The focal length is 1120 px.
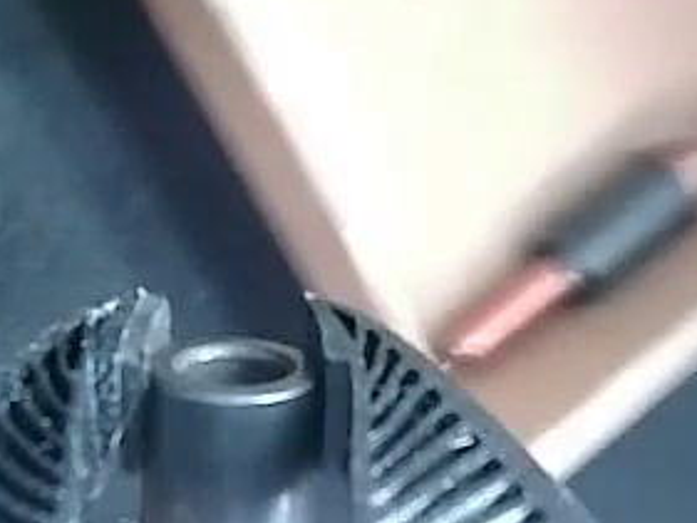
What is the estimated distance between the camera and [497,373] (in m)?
0.27

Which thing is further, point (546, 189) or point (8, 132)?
point (546, 189)

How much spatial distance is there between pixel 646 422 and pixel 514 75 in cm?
10.1

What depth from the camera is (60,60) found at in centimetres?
23.1

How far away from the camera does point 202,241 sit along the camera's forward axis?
0.25 metres

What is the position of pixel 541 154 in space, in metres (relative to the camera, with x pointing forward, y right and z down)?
(0.293, 0.050, -0.028)

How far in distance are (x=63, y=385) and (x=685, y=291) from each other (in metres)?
0.20

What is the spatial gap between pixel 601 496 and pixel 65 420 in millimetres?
226

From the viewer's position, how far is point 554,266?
28.4 centimetres

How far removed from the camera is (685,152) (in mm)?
306

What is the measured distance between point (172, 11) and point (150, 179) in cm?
3.7

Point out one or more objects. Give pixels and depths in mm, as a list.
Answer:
- cardboard box (296, 21): 257 mm

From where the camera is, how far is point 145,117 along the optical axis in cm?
24.1

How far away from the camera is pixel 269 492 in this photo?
0.12m

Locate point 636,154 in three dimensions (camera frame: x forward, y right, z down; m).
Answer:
(0.308, 0.077, -0.029)

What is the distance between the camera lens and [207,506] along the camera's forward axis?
0.12 metres
